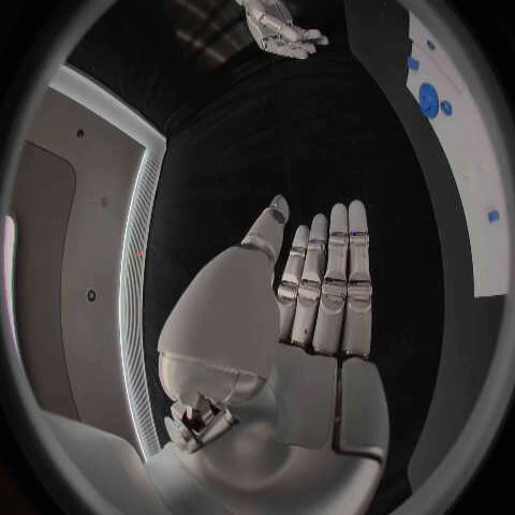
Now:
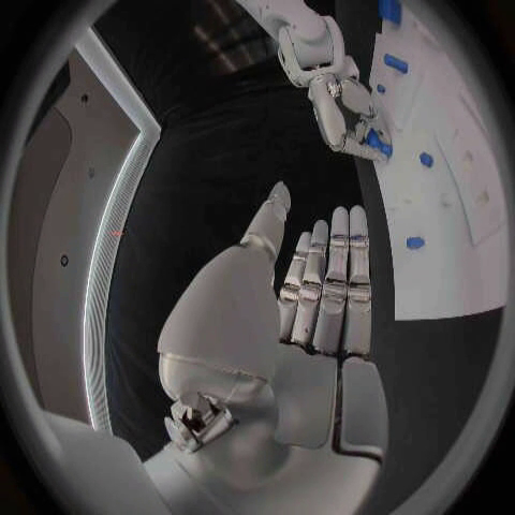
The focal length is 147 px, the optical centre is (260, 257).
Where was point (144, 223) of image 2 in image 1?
[166, 236]
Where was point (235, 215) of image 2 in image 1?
[262, 203]
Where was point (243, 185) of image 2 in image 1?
[264, 170]
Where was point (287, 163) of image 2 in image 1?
[307, 136]
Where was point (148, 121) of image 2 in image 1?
[151, 135]
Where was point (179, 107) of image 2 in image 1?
[180, 113]
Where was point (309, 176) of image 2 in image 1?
[334, 145]
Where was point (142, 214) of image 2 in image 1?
[162, 227]
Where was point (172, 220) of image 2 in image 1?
[194, 225]
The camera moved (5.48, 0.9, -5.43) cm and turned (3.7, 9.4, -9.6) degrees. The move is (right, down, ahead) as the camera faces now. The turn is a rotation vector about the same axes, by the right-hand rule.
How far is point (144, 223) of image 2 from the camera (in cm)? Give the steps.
In image 1: (166, 236)
Lens distortion: too large to triangulate
Estimated depth ≈ 90.7 cm
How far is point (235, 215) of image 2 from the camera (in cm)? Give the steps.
In image 1: (262, 203)
Lens distortion: too large to triangulate
Estimated depth ≈ 73.1 cm
